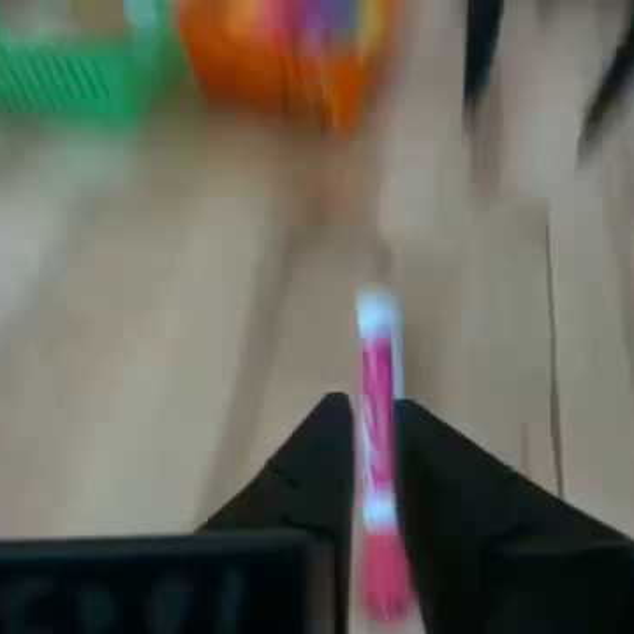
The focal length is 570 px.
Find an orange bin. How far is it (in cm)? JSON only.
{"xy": [259, 76], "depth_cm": 30.7}
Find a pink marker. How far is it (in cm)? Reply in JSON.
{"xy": [388, 596], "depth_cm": 18.4}
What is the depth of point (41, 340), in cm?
22.6
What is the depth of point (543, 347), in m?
0.242
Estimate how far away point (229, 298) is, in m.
0.244
